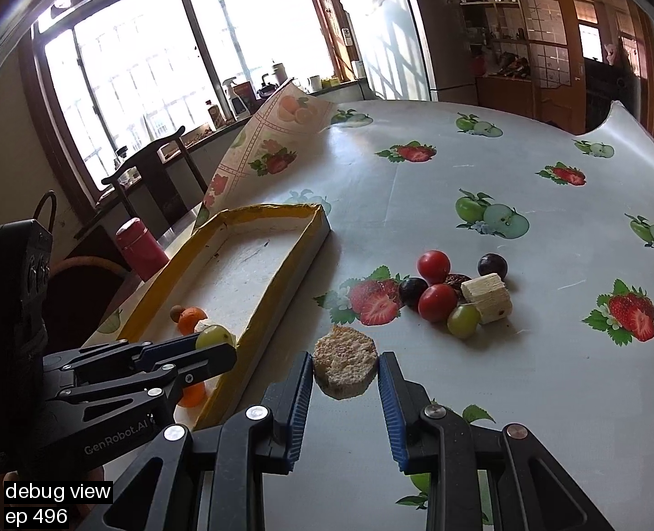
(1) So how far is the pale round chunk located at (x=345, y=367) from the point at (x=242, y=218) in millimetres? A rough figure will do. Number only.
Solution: 341
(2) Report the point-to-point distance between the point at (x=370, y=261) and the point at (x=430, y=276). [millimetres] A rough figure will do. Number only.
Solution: 71
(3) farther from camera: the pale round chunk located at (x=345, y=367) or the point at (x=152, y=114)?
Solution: point at (x=152, y=114)
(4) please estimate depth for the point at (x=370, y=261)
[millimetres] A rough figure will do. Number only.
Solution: 289
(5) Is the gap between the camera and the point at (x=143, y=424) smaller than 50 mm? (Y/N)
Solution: N
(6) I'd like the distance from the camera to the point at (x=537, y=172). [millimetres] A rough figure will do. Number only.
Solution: 305
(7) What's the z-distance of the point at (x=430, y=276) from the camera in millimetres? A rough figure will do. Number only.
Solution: 236
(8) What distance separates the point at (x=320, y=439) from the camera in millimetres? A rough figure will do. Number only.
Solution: 161
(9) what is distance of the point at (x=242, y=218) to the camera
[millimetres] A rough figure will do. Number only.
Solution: 400
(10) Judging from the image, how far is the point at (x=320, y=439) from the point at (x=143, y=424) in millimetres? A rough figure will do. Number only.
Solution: 117
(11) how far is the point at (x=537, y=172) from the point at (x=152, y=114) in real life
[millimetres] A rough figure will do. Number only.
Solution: 1619
